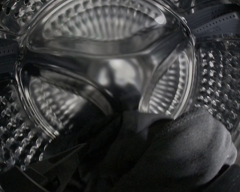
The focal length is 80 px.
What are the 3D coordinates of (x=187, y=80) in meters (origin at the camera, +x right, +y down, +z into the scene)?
(0.222, -0.056, 0.215)

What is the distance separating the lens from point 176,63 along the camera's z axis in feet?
0.622

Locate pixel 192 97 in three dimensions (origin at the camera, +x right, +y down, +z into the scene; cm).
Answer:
(25.1, -0.1, 21.5)

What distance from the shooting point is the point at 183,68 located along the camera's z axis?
0.670 feet

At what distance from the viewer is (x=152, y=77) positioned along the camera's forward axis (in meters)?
0.153

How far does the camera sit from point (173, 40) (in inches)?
6.18

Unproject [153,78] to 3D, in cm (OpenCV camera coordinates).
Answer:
(6.8, -3.7, 15.3)

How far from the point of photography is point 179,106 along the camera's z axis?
0.786 ft

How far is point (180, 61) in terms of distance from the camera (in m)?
0.194

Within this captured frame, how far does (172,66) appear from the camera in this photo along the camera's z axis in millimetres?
188

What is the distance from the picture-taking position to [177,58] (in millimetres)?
186

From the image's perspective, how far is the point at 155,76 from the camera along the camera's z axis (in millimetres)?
154
